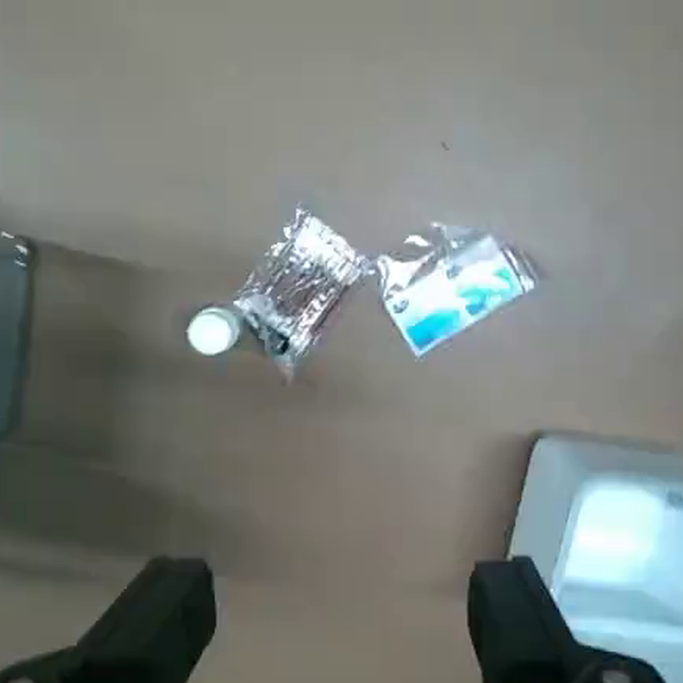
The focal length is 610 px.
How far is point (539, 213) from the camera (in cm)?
48.0
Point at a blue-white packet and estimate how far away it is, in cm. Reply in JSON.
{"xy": [448, 290], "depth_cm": 49.0}
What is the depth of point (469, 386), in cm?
50.7
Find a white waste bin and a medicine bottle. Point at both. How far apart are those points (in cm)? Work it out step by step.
White waste bin: pixel (644, 549), depth ≈ 53.8 cm
Medicine bottle: pixel (213, 331), depth ≈ 43.0 cm
Offset across the image ≈ 39.9 cm
Depth offset = 53.8 - 43.0 = 10.8 cm
Total distance = sqrt(offset across the image^2 + depth offset^2) = sqrt(39.9^2 + 10.8^2) = 41.3 cm
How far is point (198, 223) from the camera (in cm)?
47.0
